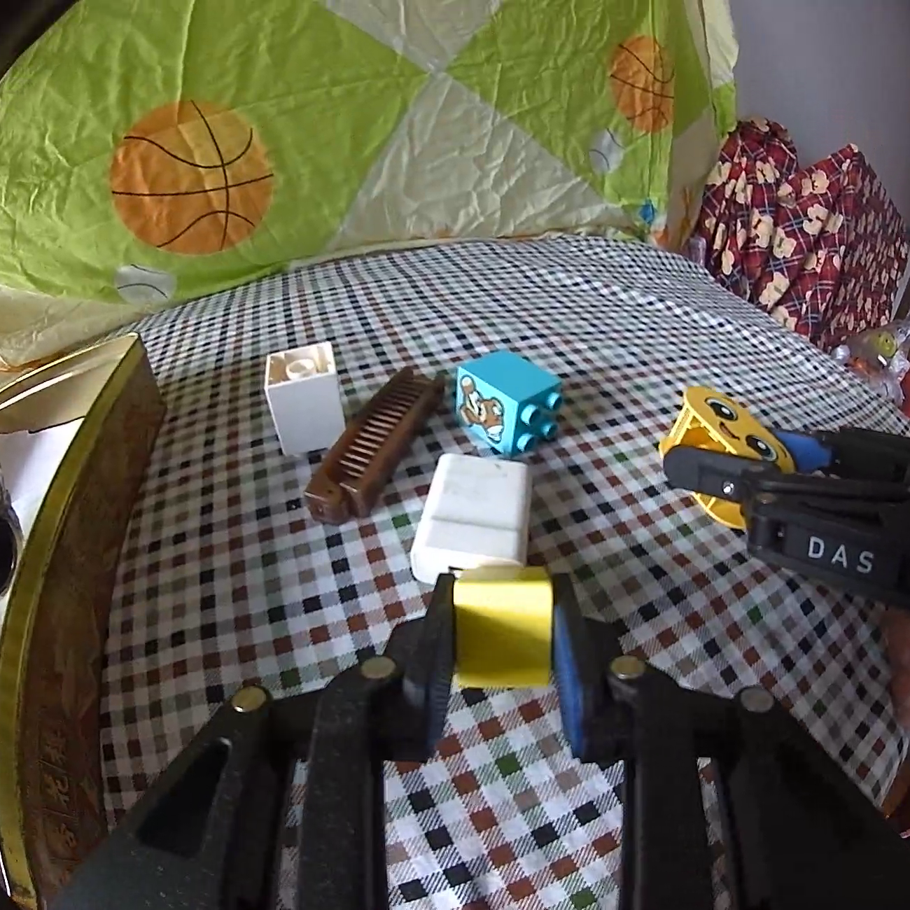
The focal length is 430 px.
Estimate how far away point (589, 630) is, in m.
0.093
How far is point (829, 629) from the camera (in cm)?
13.7
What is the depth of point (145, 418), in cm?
17.1
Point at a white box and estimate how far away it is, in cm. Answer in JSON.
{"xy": [477, 503], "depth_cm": 14.7}
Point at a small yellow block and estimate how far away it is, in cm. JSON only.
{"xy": [505, 607], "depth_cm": 10.4}
